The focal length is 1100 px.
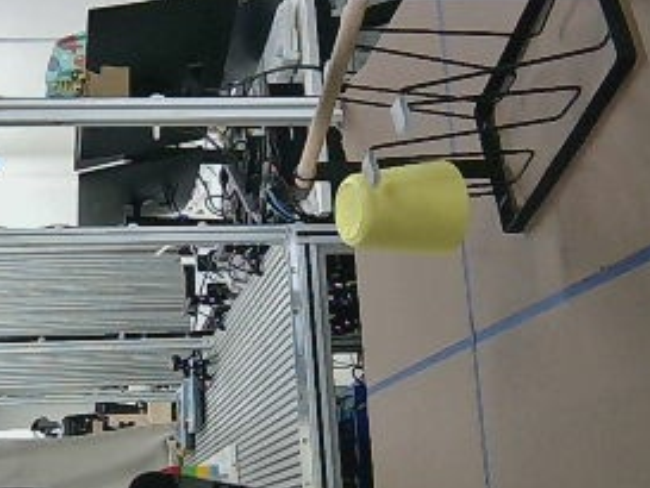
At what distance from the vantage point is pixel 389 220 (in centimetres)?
84.6

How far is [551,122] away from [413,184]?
118mm

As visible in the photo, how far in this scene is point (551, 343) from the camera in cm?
89.7

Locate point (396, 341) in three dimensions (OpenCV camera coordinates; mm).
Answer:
(83, 115, 1311)

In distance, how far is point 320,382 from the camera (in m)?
2.068

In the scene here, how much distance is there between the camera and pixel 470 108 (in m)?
1.051

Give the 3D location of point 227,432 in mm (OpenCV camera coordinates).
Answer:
(-258, 499, 2895)

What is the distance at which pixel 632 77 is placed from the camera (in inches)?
30.17

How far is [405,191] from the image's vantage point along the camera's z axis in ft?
2.792

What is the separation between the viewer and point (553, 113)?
876 millimetres

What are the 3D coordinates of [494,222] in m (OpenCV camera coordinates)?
(0.148, -0.018, 1.006)

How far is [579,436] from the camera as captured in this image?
84.8 cm

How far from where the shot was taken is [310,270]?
6.984 ft
